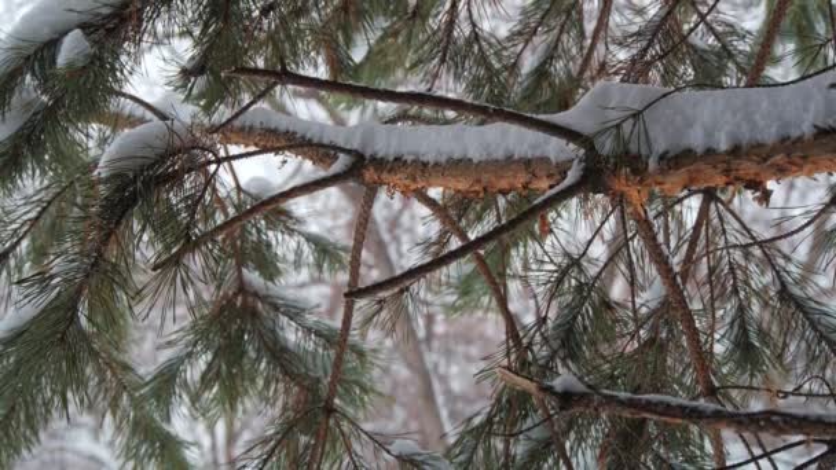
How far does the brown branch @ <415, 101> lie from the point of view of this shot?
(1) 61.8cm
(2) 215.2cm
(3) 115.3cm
3
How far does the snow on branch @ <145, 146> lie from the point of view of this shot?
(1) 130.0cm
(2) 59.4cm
1
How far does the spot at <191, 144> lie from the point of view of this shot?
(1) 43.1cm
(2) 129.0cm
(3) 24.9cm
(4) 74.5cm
2
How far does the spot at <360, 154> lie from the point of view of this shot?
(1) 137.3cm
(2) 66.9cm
1
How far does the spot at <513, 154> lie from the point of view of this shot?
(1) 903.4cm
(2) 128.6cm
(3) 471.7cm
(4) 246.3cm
2
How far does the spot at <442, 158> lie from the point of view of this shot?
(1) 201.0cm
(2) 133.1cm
2
